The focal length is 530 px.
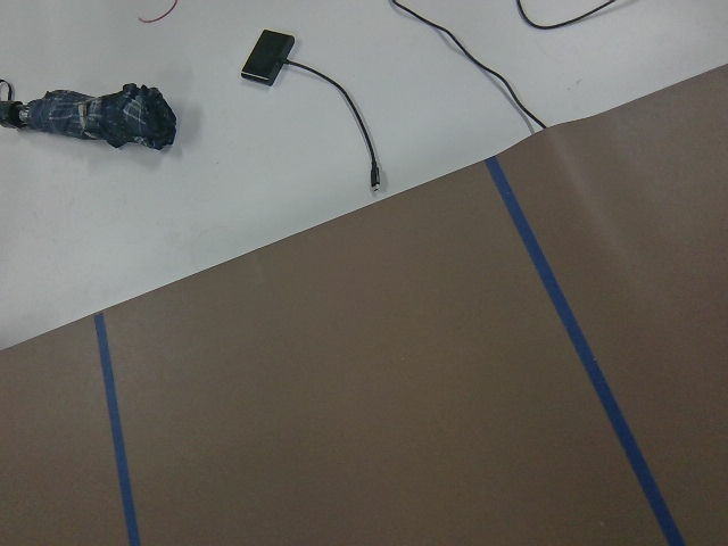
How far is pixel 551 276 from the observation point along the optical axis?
43.3cm

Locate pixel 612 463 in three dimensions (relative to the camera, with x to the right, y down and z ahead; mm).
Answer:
(182, 138, 386)

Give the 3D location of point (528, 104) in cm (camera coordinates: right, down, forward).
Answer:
(18.5, -19.3, 59.6)

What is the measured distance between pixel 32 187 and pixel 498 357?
2.220 ft

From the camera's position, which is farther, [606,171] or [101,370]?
[101,370]

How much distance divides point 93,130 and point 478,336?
55.8 centimetres

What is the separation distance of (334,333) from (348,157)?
257 mm

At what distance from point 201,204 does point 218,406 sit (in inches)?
11.52

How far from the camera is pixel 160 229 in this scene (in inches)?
26.20

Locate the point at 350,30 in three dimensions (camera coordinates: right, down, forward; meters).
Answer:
(-0.017, -0.317, 0.682)

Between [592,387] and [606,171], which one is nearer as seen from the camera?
[592,387]

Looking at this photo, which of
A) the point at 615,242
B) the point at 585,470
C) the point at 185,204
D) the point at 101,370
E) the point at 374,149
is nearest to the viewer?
the point at 585,470

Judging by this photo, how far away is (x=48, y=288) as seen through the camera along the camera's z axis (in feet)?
2.237

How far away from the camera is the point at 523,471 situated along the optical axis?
398 mm

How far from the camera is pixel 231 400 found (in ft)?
1.526

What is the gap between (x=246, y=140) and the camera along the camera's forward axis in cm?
67.2

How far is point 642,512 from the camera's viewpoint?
37.4 cm

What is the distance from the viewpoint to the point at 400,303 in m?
0.455

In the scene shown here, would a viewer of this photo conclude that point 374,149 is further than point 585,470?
Yes

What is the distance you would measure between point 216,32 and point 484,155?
420 millimetres

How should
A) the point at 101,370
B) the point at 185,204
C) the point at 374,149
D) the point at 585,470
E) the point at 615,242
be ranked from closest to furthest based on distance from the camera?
the point at 585,470 → the point at 615,242 → the point at 101,370 → the point at 374,149 → the point at 185,204

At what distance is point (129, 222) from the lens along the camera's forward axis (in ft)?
2.230

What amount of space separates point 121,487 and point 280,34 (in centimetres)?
56.0
